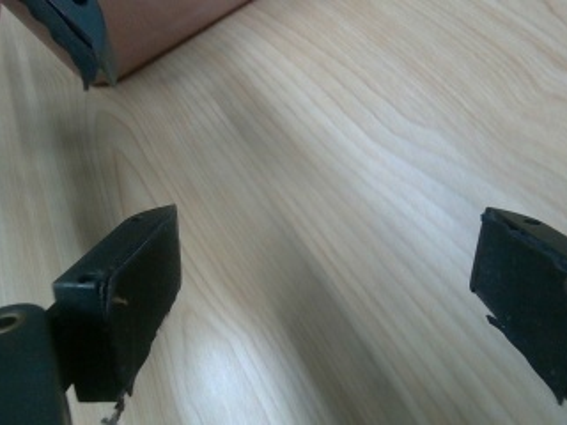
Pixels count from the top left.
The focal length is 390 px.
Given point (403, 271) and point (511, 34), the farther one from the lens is point (511, 34).
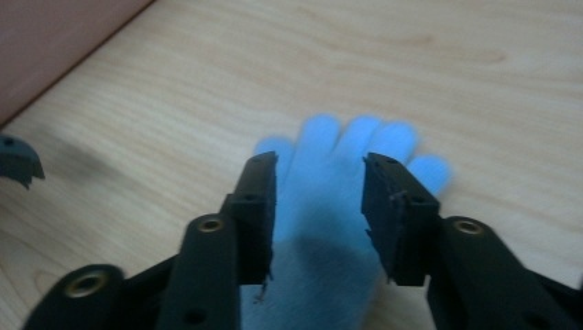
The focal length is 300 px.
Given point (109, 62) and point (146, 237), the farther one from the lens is point (109, 62).
